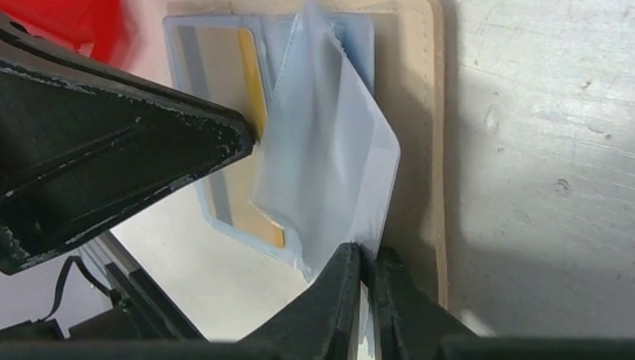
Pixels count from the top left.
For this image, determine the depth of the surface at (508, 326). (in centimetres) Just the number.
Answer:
12.6
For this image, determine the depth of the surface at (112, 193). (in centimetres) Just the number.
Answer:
17.9
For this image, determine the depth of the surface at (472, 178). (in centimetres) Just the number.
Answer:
12.2
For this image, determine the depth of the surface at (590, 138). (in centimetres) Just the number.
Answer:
9.3
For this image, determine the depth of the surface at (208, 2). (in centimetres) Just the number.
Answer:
20.6
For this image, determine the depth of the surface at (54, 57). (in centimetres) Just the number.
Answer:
17.2
